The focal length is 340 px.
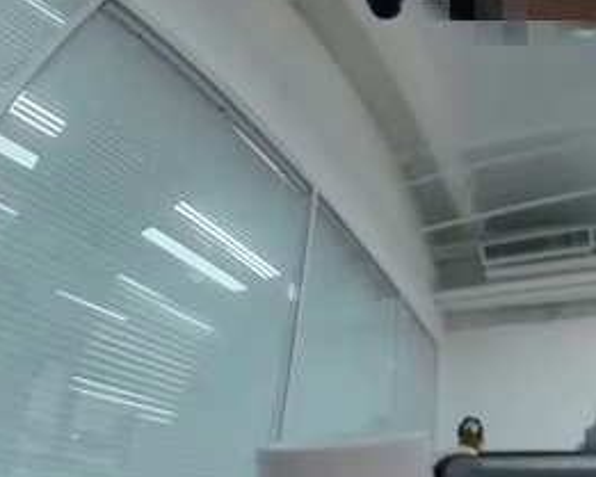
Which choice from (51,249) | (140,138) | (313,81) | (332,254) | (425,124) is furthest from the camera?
(425,124)

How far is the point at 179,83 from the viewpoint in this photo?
130.5cm

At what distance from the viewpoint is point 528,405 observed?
2.871m

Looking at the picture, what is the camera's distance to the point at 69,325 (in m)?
0.707

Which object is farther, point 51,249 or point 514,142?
point 514,142

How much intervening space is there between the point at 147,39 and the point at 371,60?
191.9 centimetres

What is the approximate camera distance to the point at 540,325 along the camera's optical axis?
3268 millimetres

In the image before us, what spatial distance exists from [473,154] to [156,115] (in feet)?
9.017

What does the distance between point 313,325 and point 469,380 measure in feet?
8.515

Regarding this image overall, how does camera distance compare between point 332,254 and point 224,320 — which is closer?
point 224,320

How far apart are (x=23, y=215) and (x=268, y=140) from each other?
1.128 m

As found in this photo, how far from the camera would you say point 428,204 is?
11.786 feet

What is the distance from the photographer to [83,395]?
2.189 feet

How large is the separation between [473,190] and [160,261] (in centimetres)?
310.3

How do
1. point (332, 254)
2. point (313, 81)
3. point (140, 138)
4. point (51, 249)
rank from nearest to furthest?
1. point (51, 249)
2. point (140, 138)
3. point (332, 254)
4. point (313, 81)

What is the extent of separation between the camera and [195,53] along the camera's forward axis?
1406 millimetres

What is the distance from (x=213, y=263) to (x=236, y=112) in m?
0.719

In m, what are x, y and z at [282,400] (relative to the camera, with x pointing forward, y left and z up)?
(1.259, 0.050, -0.634)

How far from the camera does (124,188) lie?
0.968m

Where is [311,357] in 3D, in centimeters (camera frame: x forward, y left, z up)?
(150.1, -7.3, -52.7)

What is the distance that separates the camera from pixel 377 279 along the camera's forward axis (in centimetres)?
233.0

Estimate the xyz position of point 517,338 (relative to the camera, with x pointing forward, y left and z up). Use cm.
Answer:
(329.4, -231.5, -89.7)
